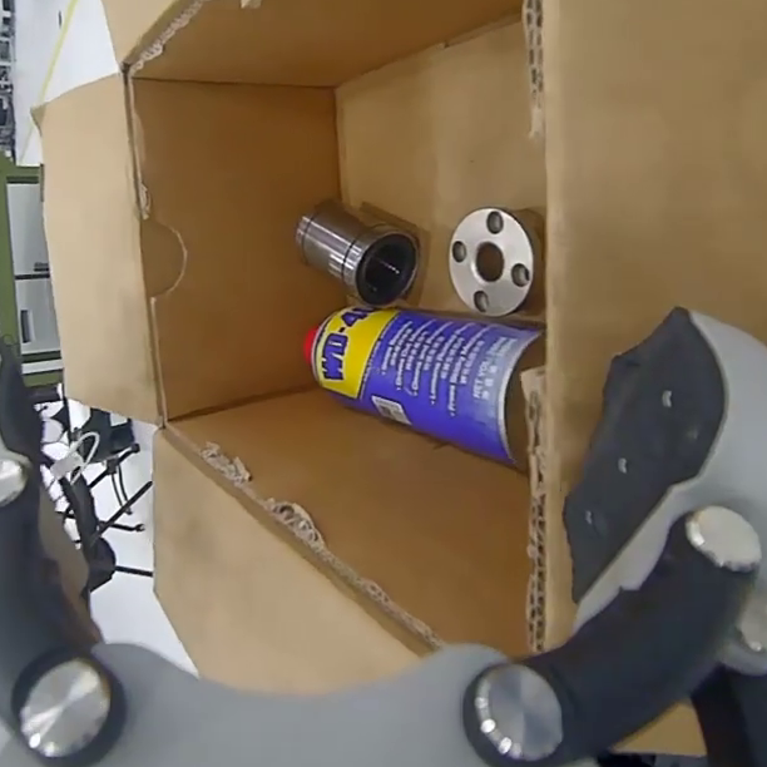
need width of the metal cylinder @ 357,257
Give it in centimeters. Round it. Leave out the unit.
4

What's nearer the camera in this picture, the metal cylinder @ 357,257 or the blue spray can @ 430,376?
blue spray can

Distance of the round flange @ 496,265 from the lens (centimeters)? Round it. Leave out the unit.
32

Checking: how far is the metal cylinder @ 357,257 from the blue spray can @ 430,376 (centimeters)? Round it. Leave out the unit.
10

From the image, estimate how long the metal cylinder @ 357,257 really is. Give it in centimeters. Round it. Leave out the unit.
8

